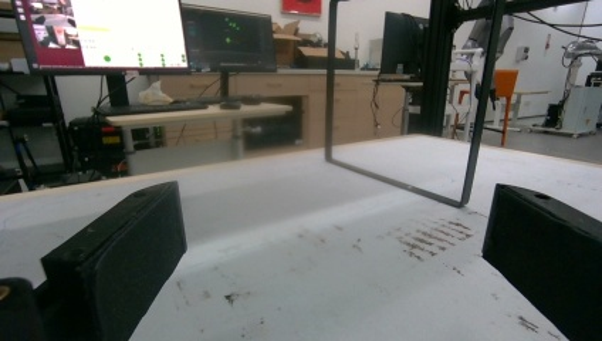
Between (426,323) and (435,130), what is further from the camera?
(435,130)

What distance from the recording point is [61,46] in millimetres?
1163

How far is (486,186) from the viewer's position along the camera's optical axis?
0.328 meters

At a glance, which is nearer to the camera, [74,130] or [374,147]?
[374,147]

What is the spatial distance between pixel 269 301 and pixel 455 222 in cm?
16.8

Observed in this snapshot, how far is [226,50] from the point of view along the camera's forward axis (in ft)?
5.201

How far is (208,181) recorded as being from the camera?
344 mm

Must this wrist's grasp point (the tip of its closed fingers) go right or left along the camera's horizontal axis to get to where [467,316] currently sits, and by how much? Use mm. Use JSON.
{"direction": "right", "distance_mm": 72}

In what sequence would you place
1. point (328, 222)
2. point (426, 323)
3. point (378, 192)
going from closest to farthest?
1. point (426, 323)
2. point (328, 222)
3. point (378, 192)

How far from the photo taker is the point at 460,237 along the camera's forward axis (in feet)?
0.729

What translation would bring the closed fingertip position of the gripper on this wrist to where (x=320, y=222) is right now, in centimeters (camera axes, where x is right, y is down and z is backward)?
(0.5, 3.4, -13.4)

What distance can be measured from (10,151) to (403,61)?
280.9cm

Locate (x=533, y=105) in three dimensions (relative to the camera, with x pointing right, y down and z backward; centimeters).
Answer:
(258.1, -72.7, -340.7)

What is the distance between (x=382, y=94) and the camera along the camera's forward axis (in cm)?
235.4

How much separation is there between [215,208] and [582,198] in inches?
13.77

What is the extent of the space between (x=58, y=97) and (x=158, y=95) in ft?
3.962

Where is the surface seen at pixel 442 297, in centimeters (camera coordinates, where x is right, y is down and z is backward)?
(7.5, 6.7, -16.2)

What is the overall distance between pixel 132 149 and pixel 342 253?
4.977 ft

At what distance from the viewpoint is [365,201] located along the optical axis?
29.0cm

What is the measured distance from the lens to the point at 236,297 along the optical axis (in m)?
0.162

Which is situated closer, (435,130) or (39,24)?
(435,130)

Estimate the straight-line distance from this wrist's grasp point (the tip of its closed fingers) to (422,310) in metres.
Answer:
0.090

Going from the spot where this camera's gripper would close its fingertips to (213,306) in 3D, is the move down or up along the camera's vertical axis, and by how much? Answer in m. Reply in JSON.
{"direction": "down", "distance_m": 0.061}

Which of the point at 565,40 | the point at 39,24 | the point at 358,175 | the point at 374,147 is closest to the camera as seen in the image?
the point at 358,175

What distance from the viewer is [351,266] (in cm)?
18.9

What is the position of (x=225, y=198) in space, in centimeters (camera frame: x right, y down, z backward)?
(-7.3, 2.6, -29.5)

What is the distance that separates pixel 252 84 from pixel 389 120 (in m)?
1.097
